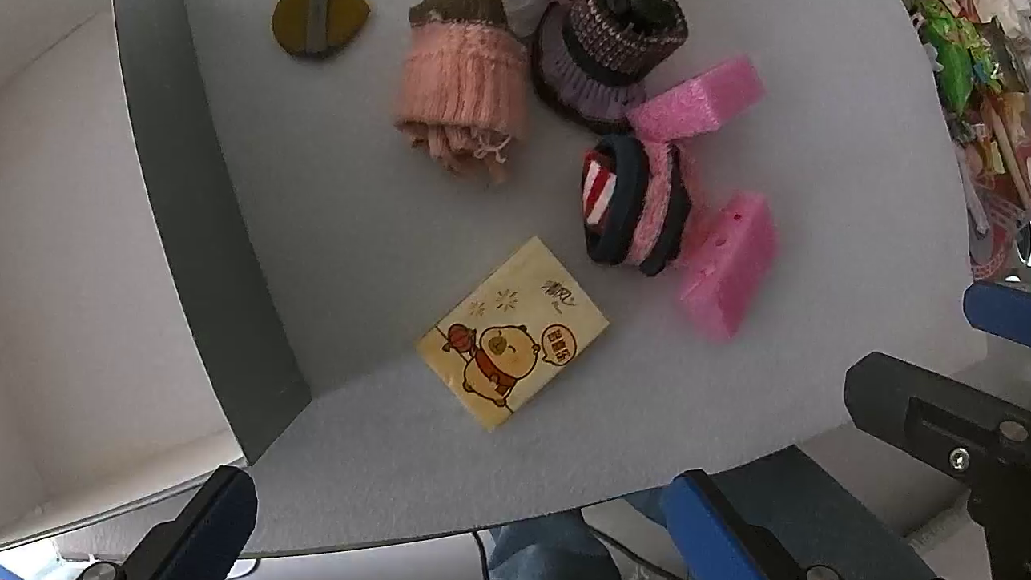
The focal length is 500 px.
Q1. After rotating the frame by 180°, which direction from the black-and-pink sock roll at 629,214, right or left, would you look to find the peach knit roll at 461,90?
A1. right

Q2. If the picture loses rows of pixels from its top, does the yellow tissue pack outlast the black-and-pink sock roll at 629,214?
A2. yes

